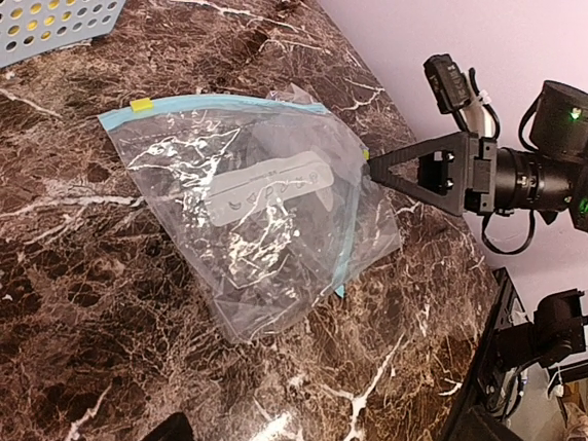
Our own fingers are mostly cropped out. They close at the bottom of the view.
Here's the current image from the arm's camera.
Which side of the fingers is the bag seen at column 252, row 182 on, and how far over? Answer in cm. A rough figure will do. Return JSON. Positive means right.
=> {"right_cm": -5}
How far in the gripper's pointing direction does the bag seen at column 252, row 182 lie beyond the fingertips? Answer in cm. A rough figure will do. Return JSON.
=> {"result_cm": 18}
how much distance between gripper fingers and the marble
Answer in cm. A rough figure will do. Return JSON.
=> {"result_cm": 18}
